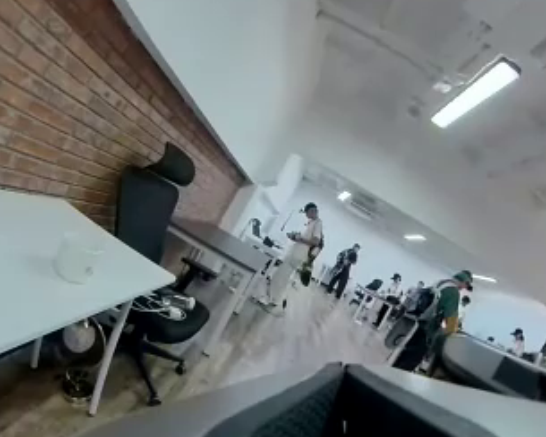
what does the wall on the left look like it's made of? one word Brick
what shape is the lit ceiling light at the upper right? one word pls Rectangular
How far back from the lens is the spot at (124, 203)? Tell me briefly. Maybe 1.31 m.
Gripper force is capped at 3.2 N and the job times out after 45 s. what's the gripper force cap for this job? The gripper force is capped at 3.2 N.
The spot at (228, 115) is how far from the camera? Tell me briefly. Roughly 1.86 m from the viewpoint.
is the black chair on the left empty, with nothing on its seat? No, there are white cables and other items on the seat.
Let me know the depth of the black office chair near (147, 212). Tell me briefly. 1.50 m or so.
